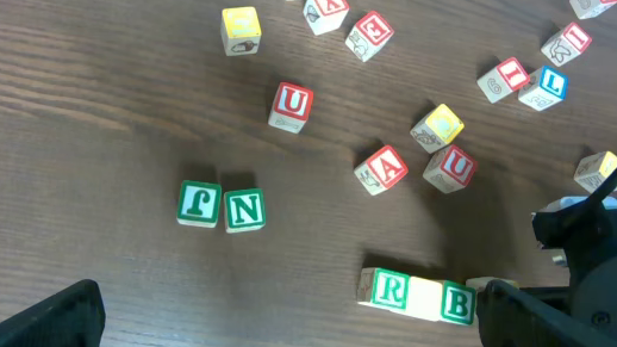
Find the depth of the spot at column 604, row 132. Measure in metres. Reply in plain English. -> Its depth is about 0.454 m.
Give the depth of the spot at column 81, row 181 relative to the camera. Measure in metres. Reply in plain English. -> The camera is 0.299 m from the spot at column 81, row 181.
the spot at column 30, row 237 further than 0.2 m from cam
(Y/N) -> Y
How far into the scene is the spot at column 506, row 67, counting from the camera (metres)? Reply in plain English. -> Roughly 0.400 m from the viewpoint.
